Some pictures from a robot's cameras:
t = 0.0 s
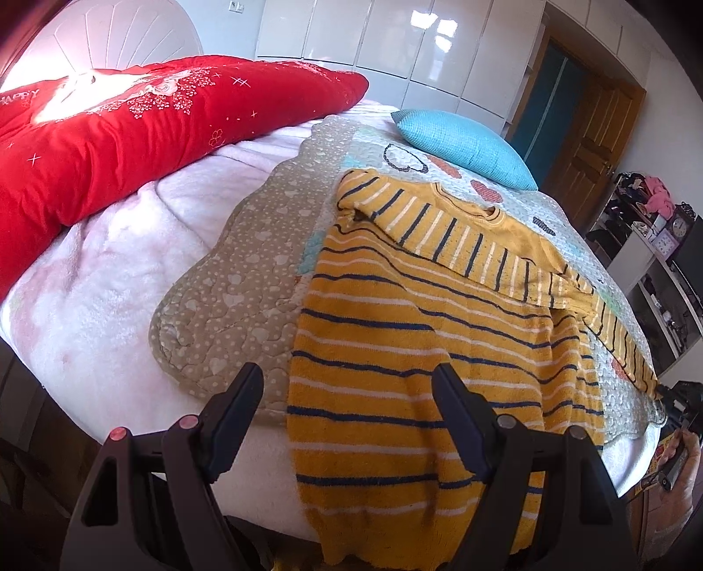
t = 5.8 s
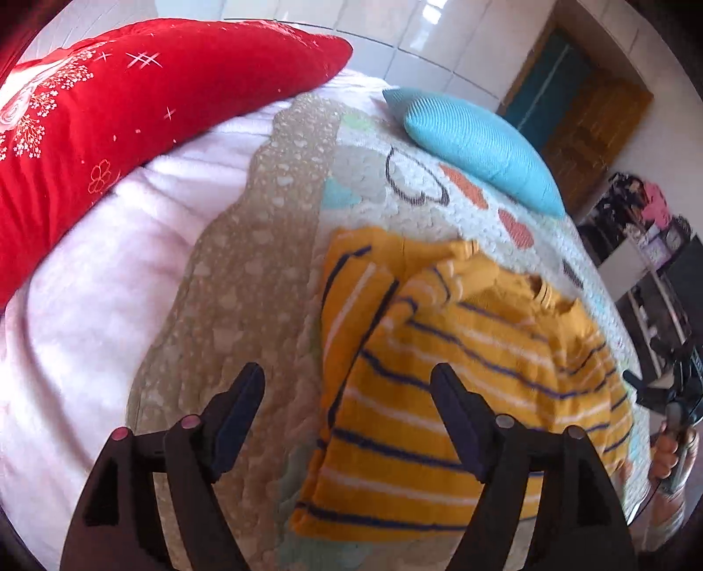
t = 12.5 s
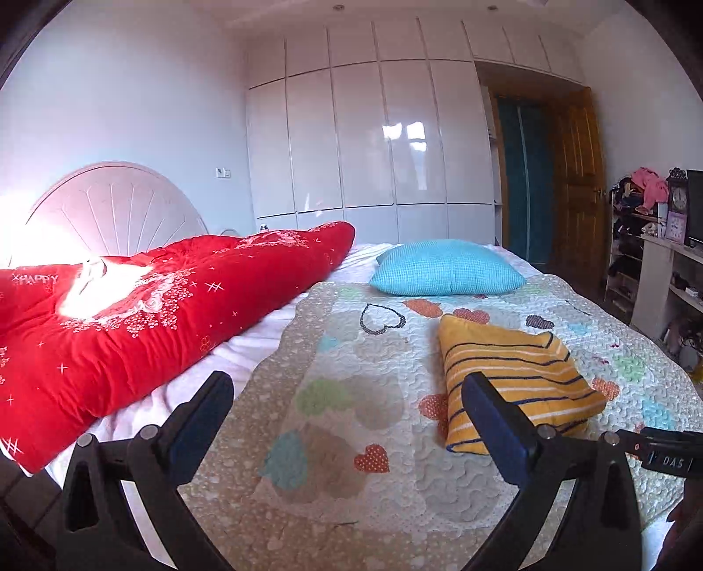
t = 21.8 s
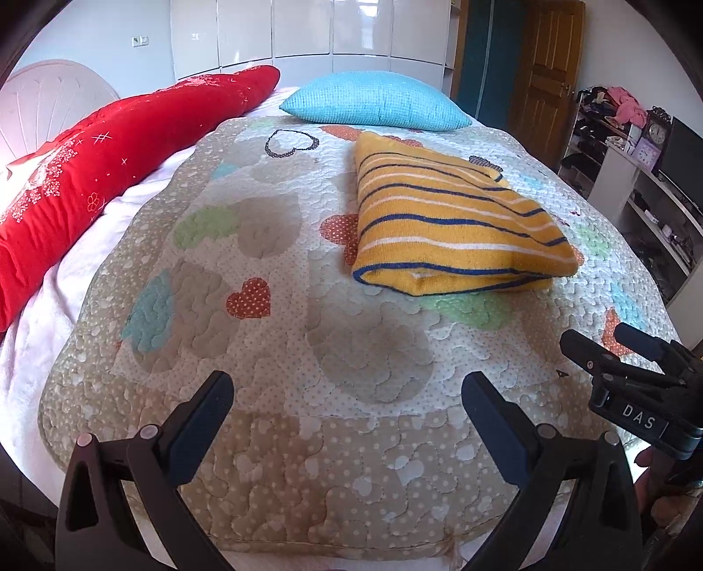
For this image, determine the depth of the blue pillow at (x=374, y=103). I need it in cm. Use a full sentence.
Looking through the camera, the blue pillow at (x=374, y=103) is about 47.6 centimetres away.

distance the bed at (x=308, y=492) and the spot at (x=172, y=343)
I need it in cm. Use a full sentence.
The segment joining the bed at (x=308, y=492) and the spot at (x=172, y=343) has a length of 15.2 centimetres.

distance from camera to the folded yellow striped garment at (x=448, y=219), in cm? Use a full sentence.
In this image, the depth of the folded yellow striped garment at (x=448, y=219) is roughly 19.7 centimetres.

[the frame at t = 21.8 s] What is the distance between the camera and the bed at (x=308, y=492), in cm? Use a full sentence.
The estimated depth of the bed at (x=308, y=492) from the camera is 12.2 centimetres.

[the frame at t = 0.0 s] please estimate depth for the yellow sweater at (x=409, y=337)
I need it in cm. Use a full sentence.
The camera is separated from the yellow sweater at (x=409, y=337) by 19.9 centimetres.

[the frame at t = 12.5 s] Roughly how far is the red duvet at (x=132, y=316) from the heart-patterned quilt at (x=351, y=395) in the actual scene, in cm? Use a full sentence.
The red duvet at (x=132, y=316) and the heart-patterned quilt at (x=351, y=395) are 42.9 centimetres apart.

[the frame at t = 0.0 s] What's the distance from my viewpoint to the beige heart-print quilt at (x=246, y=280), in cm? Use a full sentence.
The camera is separated from the beige heart-print quilt at (x=246, y=280) by 22.2 centimetres.

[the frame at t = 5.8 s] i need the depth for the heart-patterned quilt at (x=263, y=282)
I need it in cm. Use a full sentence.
From where the picture was taken, the heart-patterned quilt at (x=263, y=282) is about 18.5 centimetres away.

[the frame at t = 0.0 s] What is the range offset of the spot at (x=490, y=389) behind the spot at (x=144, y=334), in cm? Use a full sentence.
The depth of the spot at (x=490, y=389) exceeds that of the spot at (x=144, y=334) by 2.5 centimetres.

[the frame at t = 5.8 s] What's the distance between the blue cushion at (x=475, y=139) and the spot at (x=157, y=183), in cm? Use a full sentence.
The vector from the blue cushion at (x=475, y=139) to the spot at (x=157, y=183) has a length of 48.2 centimetres.

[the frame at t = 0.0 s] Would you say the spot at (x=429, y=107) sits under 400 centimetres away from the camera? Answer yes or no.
Yes.

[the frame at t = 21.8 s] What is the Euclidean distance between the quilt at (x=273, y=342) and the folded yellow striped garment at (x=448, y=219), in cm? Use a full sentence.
distance from the quilt at (x=273, y=342) to the folded yellow striped garment at (x=448, y=219) is roughly 16.3 centimetres

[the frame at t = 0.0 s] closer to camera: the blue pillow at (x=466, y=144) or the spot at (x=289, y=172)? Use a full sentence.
In the depth comparison of the blue pillow at (x=466, y=144) and the spot at (x=289, y=172), the closer one is the spot at (x=289, y=172).

